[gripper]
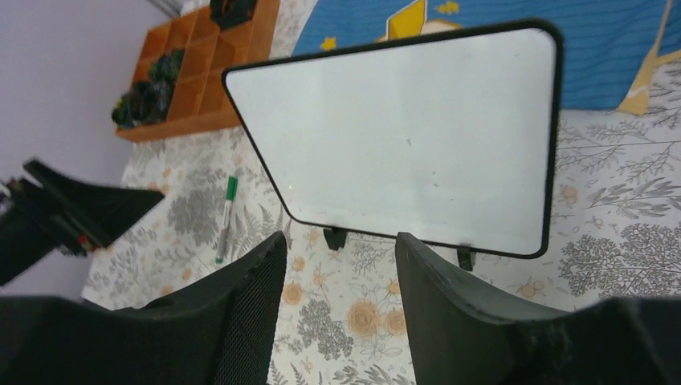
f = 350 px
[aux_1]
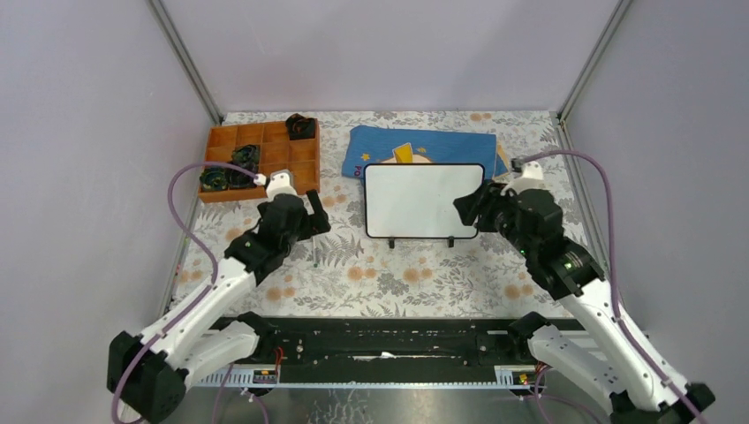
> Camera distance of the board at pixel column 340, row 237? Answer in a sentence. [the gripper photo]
The image puts the board at pixel column 340, row 237 at a depth of 43.3 cm.
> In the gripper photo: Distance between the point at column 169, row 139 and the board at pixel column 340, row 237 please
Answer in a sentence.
The real-world distance between the point at column 169, row 139 and the board at pixel column 340, row 237 is approximately 46.4 cm.
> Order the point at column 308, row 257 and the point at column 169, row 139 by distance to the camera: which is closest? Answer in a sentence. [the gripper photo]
Checking the point at column 308, row 257 against the point at column 169, row 139, the one with less depth is the point at column 308, row 257.
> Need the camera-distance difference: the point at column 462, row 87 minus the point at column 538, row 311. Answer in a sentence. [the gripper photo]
The offset in depth of the point at column 462, row 87 relative to the point at column 538, row 311 is 17.9 cm.
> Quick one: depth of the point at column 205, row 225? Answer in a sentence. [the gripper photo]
The range from the camera to the point at column 205, row 225 is 57.3 cm.
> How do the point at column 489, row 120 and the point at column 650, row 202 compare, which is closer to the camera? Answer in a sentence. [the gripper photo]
Of the point at column 489, row 120 and the point at column 650, row 202, the lower depth value goes to the point at column 489, row 120.
